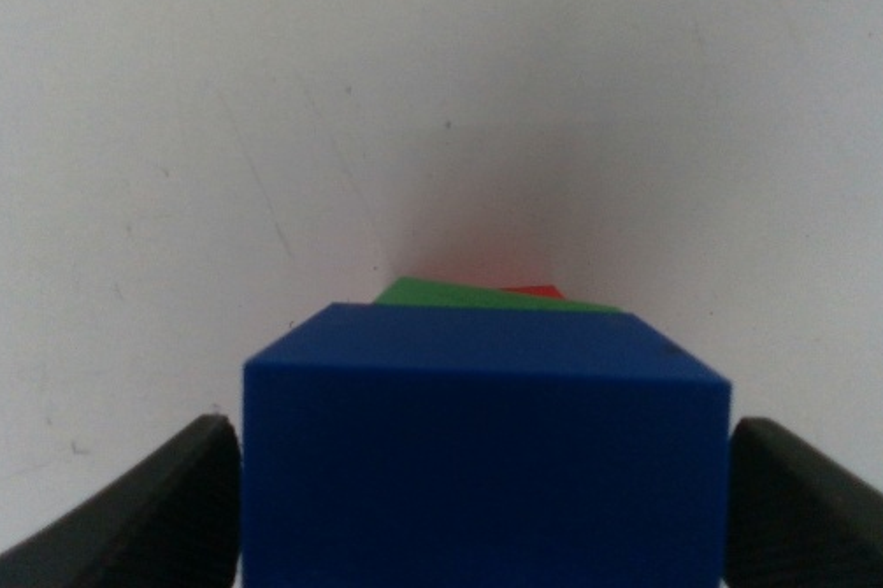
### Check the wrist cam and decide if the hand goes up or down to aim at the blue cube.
Camera frame says up.

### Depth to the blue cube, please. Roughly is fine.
It's 4 inches away.

